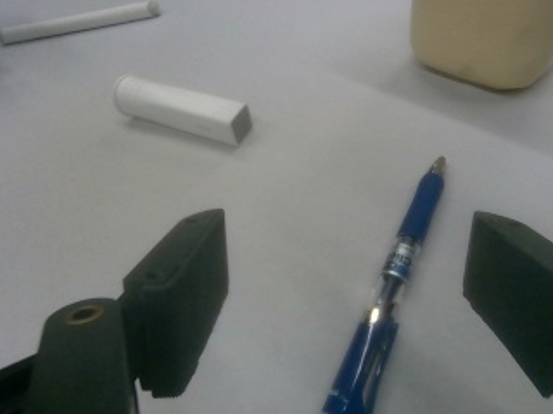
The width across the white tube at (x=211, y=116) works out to 2 centimetres.
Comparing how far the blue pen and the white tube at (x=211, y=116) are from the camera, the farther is the white tube.
